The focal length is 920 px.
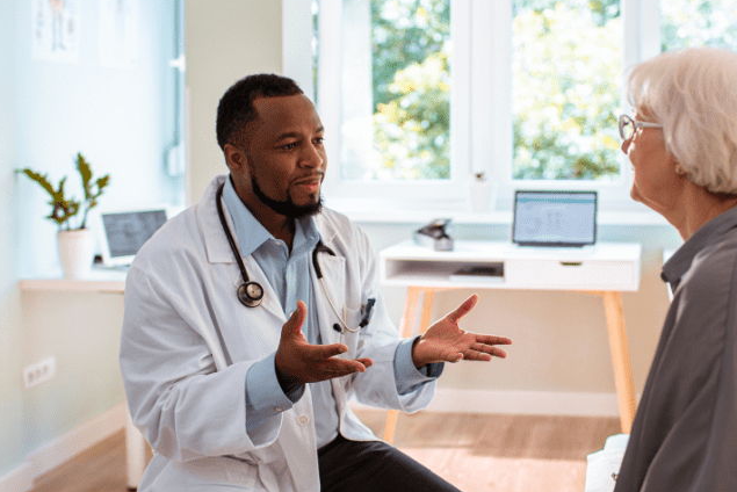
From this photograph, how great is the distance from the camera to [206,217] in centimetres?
166

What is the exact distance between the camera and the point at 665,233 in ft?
12.3

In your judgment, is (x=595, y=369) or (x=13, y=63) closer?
(x=13, y=63)

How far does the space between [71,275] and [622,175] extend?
7.73 feet

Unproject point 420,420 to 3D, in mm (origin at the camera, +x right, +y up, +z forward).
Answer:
(219, -733, 3849)

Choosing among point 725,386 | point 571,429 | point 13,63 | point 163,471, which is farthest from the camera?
point 571,429

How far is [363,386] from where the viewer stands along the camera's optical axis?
1.75 m

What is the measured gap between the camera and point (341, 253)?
5.95 feet

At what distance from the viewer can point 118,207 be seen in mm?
3958

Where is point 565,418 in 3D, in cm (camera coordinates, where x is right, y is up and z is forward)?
(83, -73, 386)

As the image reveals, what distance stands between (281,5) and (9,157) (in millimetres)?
1272

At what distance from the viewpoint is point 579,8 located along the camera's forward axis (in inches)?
156

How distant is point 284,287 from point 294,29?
2.26m

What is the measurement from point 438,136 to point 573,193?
0.84 meters

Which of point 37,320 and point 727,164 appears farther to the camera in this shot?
point 37,320

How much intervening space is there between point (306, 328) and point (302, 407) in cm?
19

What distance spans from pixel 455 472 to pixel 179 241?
6.14 ft

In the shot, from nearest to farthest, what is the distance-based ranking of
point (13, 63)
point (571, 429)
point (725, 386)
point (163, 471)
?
point (725, 386), point (163, 471), point (13, 63), point (571, 429)

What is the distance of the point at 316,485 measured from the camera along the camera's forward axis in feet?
5.14

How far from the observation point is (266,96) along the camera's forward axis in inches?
67.9

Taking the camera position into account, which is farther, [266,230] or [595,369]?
[595,369]

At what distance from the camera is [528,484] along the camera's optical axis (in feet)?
9.98

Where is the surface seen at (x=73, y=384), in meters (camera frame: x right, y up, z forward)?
(-1.09, -0.51, 3.41)
